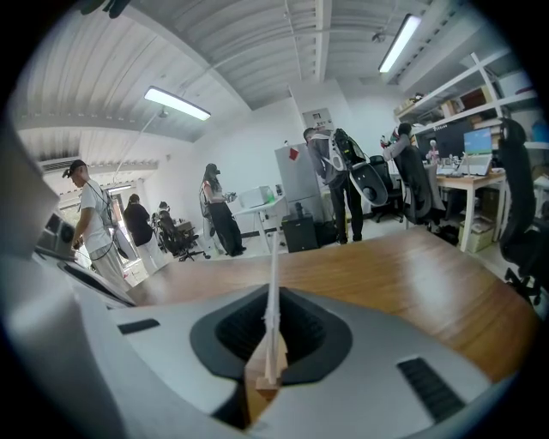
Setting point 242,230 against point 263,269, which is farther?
point 242,230

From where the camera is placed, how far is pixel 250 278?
31.6cm

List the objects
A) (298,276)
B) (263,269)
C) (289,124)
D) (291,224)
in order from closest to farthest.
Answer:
(298,276) < (263,269) < (291,224) < (289,124)

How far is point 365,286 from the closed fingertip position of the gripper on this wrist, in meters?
0.202

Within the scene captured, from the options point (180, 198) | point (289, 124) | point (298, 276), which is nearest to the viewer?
point (298, 276)

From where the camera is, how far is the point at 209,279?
341mm

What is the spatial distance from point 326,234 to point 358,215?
519 millimetres

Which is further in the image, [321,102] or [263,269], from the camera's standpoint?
[321,102]

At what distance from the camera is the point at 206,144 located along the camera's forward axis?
8.674 feet

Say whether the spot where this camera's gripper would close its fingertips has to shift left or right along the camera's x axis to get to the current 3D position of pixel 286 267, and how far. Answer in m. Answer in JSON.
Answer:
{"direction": "right", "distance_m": 0.036}

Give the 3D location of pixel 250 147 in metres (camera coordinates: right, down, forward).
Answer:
(-0.515, -1.428, 2.454)

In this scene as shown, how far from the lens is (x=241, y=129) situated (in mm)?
2397

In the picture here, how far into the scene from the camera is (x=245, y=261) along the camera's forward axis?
16.07 inches

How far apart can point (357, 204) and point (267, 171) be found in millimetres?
1758

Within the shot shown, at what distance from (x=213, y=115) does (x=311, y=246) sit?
3.215 metres

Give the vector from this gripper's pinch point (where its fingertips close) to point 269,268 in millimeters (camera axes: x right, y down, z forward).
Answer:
(-8, 89, 234)

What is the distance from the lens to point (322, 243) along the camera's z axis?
1753 millimetres

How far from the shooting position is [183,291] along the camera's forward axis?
0.990 ft

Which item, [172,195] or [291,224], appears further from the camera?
[172,195]

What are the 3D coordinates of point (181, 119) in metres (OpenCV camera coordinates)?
(-1.926, -2.009, 1.929)

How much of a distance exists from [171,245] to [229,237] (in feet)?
3.930

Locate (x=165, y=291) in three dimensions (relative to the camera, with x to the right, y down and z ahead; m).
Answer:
(-0.355, 0.240, 0.308)

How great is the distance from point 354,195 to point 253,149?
2.081 meters

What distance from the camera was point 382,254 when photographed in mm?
249

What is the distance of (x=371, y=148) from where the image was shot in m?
1.931

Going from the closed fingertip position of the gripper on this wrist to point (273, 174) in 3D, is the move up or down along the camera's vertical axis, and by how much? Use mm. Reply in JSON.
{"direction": "up", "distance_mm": 896}

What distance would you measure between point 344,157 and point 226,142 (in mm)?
2496
